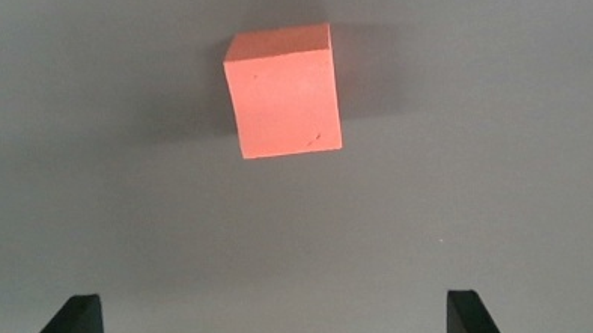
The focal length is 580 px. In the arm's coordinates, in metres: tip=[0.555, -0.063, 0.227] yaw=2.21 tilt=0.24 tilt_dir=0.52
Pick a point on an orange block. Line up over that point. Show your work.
Orange block: pixel (282, 92)
Going straight down, the gripper lands at: (299, 88)
Offset right in the picture: about -0.010 m
Offset up in the picture: about -0.003 m
Picture right, in the arm's axes = (cos(yaw), sin(yaw)) = (cos(2.21), sin(2.21)) = (-0.597, 0.803)
Picture up, in the arm's axes = (-sin(yaw), cos(yaw)) = (-0.803, -0.597)
Move = offset right * picture right + offset up * picture up = -0.010 * (-0.597, 0.803) + (-0.003) * (-0.803, -0.597) = (0.008, -0.006) m
Goal = tip + move = (0.555, -0.063) + (0.008, -0.006) = (0.563, -0.069) m
Length of the move = sqrt(0.008^2 + (-0.006)^2) = 0.010 m
Already lined up (within 0.02 m)? 0.010 < 0.02, so yes
